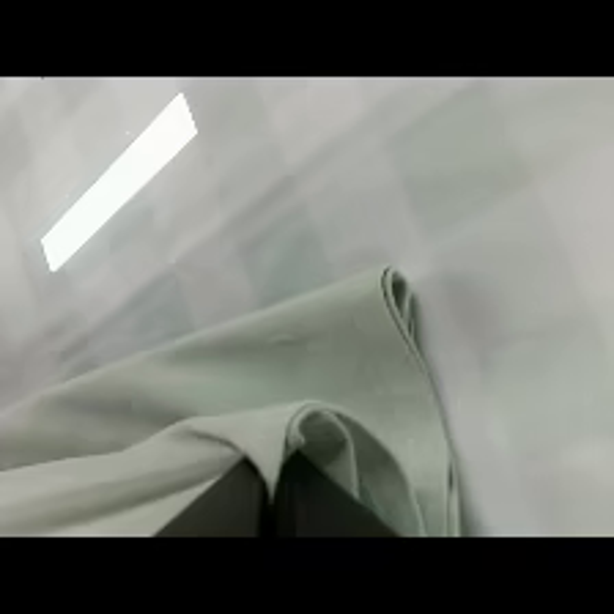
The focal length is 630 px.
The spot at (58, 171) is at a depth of 365 millimeters.
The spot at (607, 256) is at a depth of 194 millimeters.
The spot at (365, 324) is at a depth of 230 millimeters.
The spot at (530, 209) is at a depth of 206 millimeters.
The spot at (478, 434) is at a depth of 223 millimeters.
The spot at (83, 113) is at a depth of 347 millimeters.
